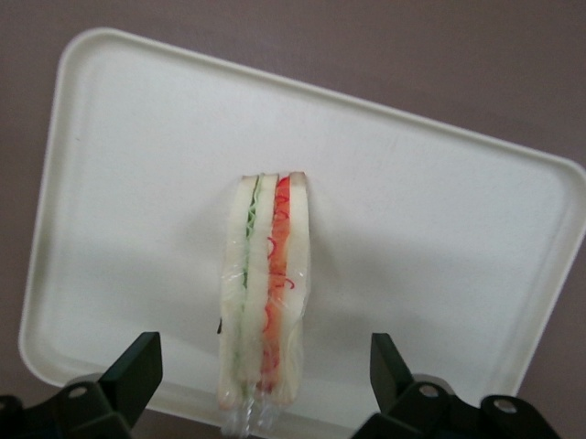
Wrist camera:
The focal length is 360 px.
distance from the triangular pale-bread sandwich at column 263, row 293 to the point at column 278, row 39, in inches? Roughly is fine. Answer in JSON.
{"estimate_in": 7}
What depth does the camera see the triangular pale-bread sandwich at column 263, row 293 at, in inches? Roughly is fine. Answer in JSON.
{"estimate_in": 8}
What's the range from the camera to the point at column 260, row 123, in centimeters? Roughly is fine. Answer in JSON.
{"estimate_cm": 25}
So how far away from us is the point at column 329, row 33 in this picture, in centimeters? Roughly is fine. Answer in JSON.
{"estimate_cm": 24}
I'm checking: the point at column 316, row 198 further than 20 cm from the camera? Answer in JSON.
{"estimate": true}
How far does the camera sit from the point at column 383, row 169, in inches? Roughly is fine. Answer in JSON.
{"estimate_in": 10}
